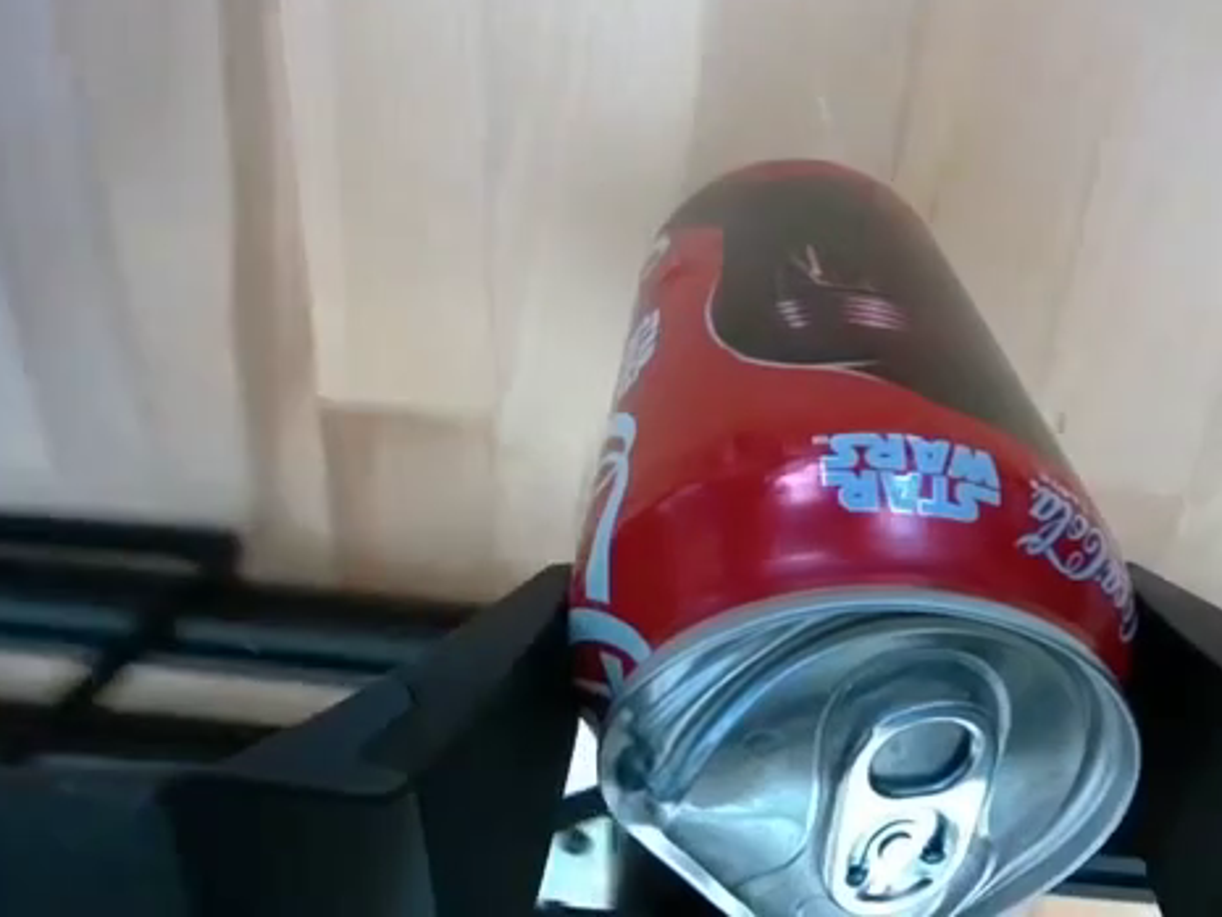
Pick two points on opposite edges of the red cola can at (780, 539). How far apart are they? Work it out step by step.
Physical span: about 5.0 cm
Edges: (583, 543), (1108, 534)
Span in the image = sqrt((1108 - 583)^2 + (543 - 534)^2) = 525 px
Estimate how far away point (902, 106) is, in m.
0.189
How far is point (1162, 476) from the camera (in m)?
0.226
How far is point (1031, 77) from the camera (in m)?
0.186
